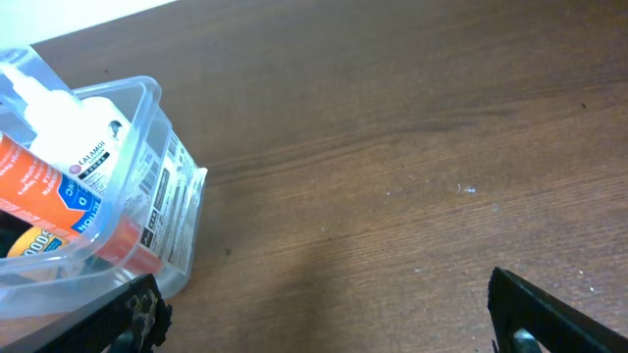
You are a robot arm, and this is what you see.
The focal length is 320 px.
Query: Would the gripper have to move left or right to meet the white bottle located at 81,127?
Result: Left
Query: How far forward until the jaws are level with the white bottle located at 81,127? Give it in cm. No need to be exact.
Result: About 12 cm
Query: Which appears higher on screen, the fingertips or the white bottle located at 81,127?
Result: The white bottle located at 81,127
